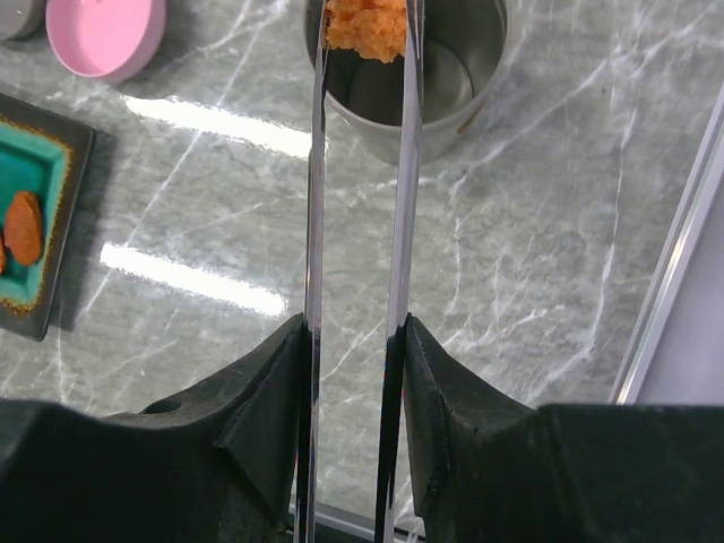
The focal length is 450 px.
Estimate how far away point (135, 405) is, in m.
0.439
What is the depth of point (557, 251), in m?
0.378
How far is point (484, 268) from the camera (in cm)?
38.6
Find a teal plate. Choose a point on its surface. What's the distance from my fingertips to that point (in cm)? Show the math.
Where the fingertips would meet: at (354, 324), depth ≈ 14.9 cm
Teal plate: at (46, 147), depth ≈ 40.2 cm
Forward = object depth - fingertip depth = 40.2 - 14.9 = 25.3 cm
Right of the fingertips ≈ -29.0 cm
Down from the fingertips ≈ -12.9 cm
Straight-line distance = √(forward² + right² + down²) = √(25.3² + (-29.0)² + (-12.9)²) = 40.6 cm
